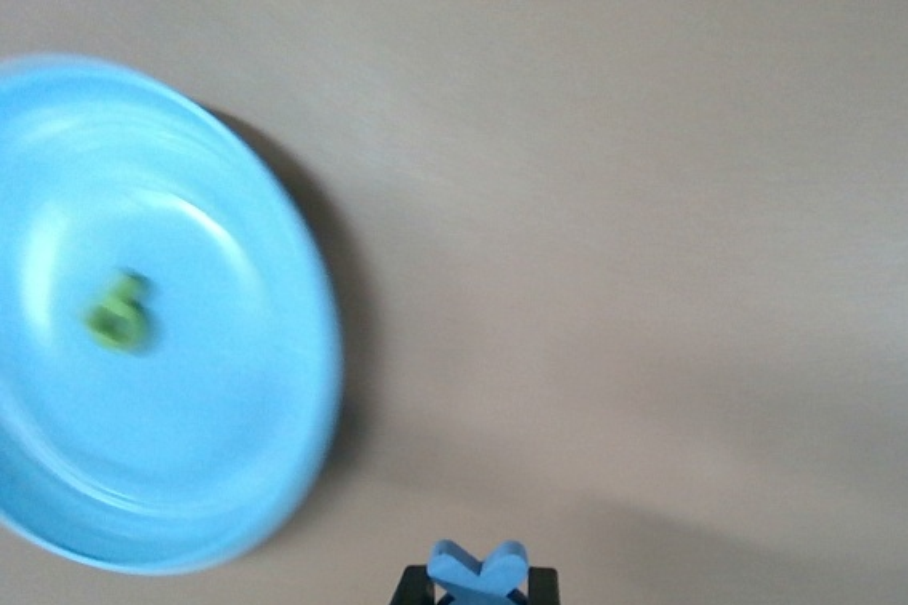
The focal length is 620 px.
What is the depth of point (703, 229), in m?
0.220
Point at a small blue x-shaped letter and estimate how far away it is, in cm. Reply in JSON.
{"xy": [482, 588], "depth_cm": 14.8}
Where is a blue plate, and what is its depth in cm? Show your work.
Position in the image: (172, 344)
Endpoints: (170, 90), (170, 572)
Apparent size = 572 - 90 = 482 px
Real size ~ 18.4 cm
Distance = focal length * real size / apparent size = 620 * 18.4 / 482 = 23.7 cm
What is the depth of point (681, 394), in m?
0.233
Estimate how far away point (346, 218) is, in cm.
24.0
